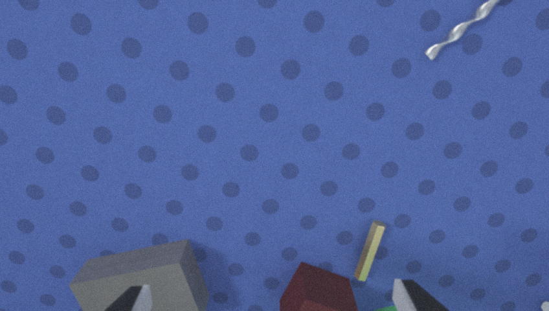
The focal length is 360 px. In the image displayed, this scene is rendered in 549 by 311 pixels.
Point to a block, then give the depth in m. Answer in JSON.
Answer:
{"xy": [142, 267], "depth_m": 0.230}

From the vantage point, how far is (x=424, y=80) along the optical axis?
0.211 meters

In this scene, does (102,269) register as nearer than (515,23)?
No

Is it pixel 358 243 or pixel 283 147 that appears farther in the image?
pixel 358 243

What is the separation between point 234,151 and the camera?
0.226 m

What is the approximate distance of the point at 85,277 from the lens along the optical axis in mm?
235

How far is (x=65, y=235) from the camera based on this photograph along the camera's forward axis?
0.248m

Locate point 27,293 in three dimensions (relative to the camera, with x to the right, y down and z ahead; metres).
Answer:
(-0.181, 0.101, 0.266)

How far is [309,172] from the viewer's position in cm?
23.2

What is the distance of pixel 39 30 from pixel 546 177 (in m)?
0.318

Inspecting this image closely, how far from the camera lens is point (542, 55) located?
0.677ft

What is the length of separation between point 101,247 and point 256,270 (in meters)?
0.109

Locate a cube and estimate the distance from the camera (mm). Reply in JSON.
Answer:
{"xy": [317, 291], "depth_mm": 233}

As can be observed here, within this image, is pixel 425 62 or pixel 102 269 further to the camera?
pixel 102 269

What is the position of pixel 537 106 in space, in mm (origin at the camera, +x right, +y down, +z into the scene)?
(158, -29, 217)

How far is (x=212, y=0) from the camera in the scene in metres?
0.194

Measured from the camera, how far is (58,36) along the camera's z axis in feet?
0.658

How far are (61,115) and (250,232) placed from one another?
0.139 m

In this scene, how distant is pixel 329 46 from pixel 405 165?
0.090m
